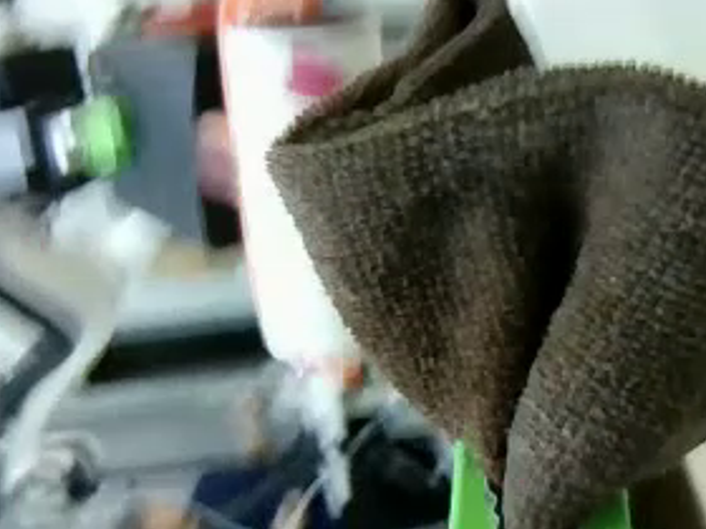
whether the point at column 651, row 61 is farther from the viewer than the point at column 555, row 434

Yes

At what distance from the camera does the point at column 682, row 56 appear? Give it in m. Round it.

Approx. 0.34 meters

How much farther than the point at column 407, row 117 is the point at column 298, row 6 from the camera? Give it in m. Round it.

Approx. 0.14 meters

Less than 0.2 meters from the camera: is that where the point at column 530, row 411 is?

Yes

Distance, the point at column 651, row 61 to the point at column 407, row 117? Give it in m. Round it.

Approx. 0.27 meters

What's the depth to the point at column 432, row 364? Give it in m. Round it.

Approx. 0.13 meters

